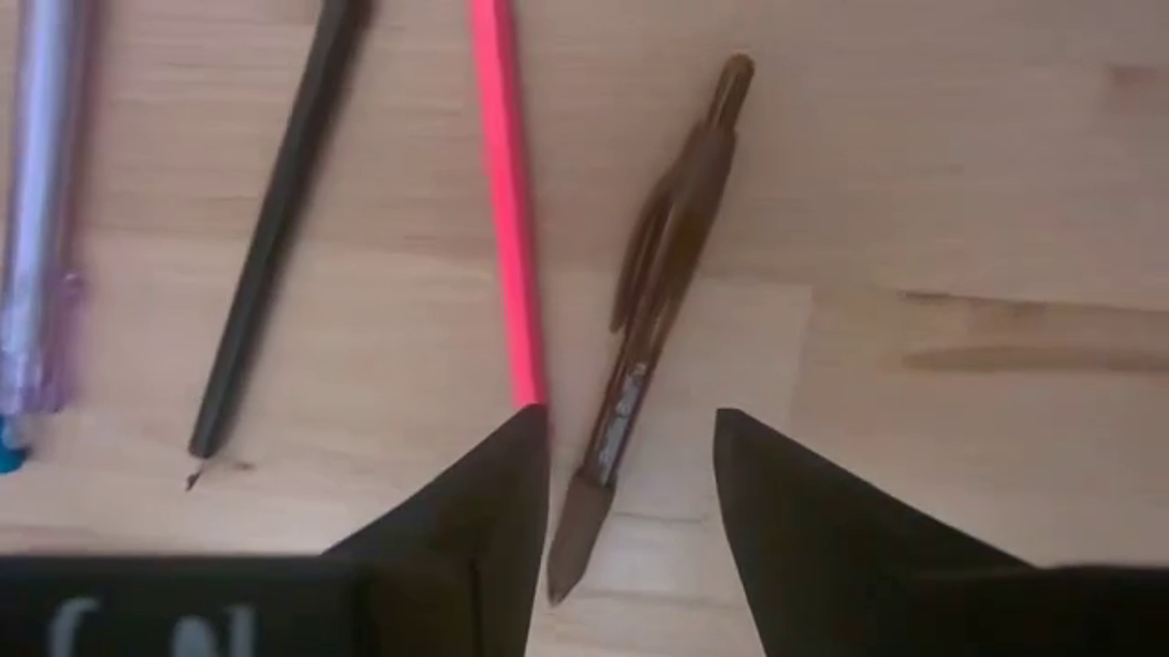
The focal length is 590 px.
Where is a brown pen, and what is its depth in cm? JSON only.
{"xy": [643, 320], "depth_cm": 13.3}
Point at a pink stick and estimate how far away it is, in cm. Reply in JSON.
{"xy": [506, 201], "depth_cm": 12.6}
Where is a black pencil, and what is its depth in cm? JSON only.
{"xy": [274, 218], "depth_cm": 13.2}
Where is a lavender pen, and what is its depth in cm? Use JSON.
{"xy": [39, 201], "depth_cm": 13.4}
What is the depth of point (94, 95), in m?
0.128
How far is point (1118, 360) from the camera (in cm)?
12.9
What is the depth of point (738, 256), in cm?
12.8
